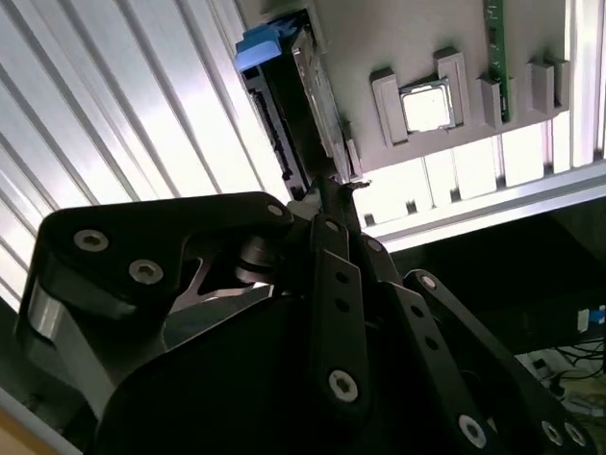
how far behind the spot at 329,241, depth-wise, is the spot at 557,100 (millimetres)?
Roughly 156 mm.
Find the distance between the spot at 49,297 and the camera. Report lengths in millimetres.
The camera is 73 mm from the spot at 49,297.
What's the length of the vector from the spot at 401,56 to the spot at 144,84 (millimetres)?
About 196 mm apart.
So how far away from us is the spot at 546,244 in this picture (millimetres)?
Looks like 1140 mm.
